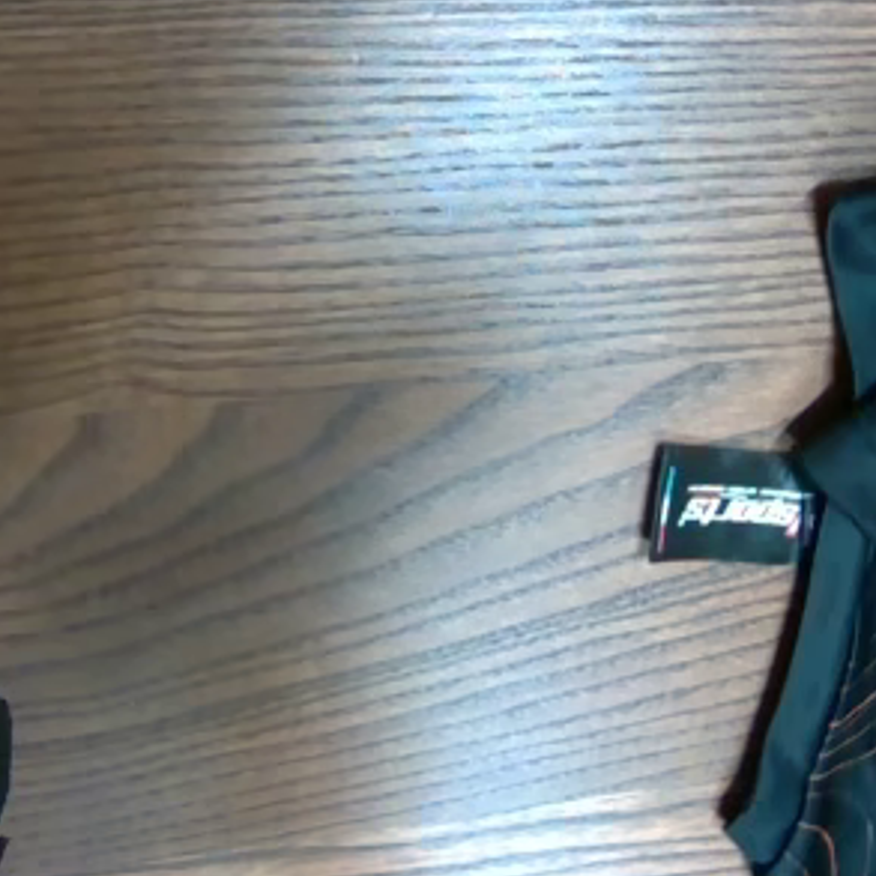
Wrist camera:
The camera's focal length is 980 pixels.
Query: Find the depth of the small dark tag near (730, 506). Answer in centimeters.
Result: The depth is 24.5 centimeters.
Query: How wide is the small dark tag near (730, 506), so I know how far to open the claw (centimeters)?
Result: About 2.9 centimeters across.
